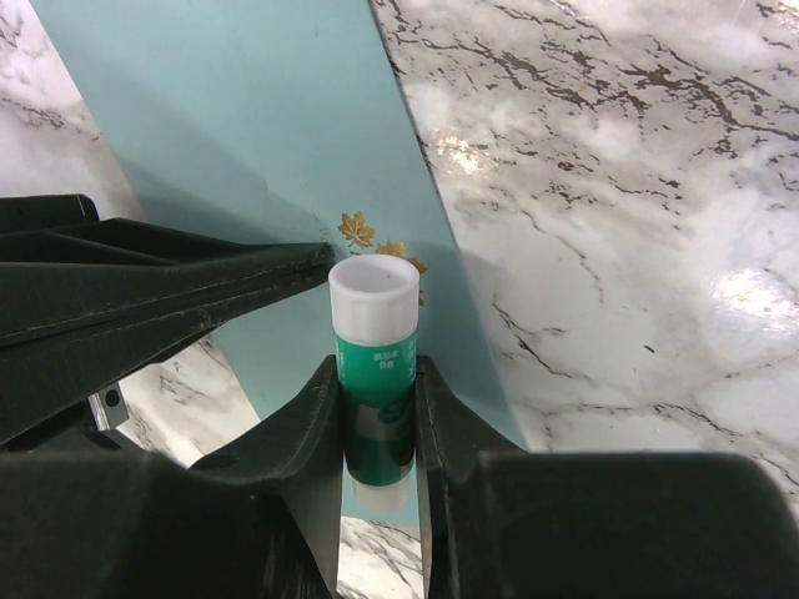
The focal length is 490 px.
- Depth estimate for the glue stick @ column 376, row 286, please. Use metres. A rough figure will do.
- 0.10 metres
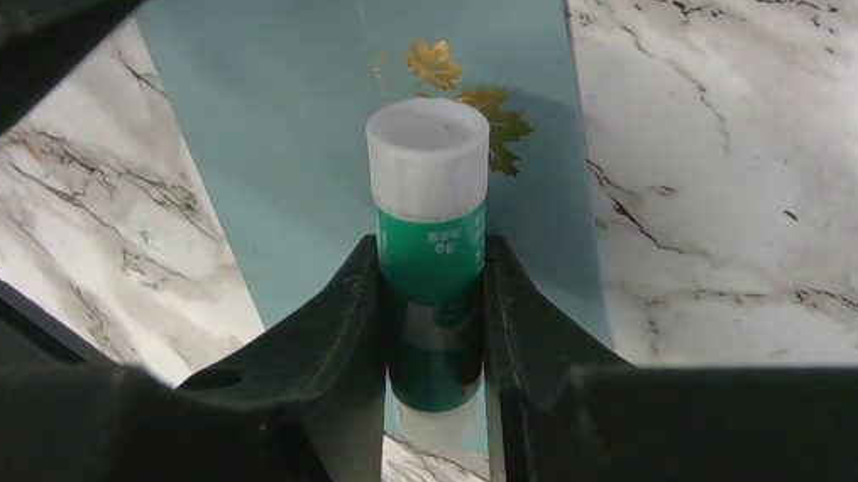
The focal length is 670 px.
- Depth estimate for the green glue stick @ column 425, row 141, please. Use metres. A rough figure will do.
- 0.10 metres
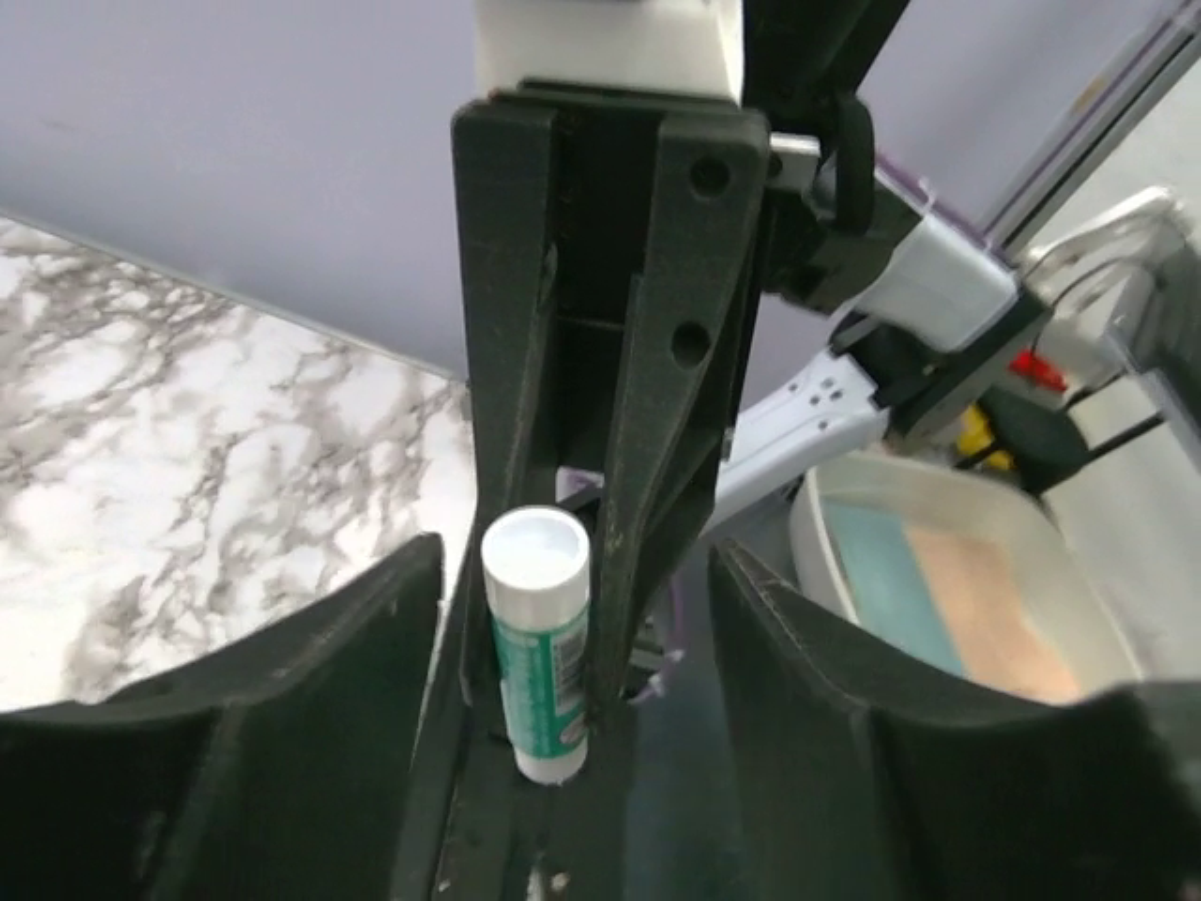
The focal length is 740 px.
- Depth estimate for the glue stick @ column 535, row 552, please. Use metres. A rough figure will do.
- 0.13 metres
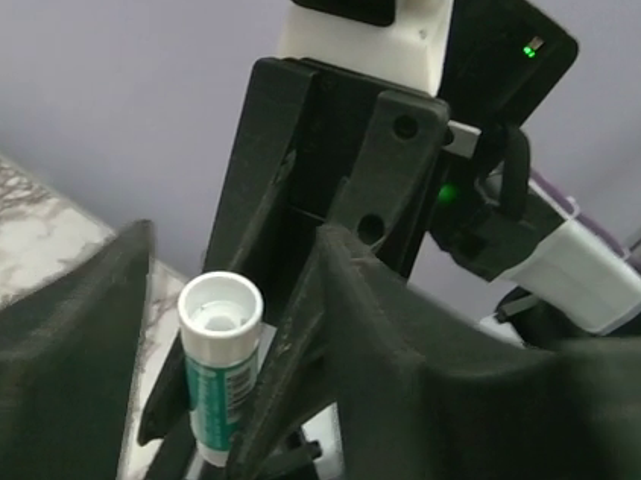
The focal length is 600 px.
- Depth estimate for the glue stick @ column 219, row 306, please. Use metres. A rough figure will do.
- 0.14 metres
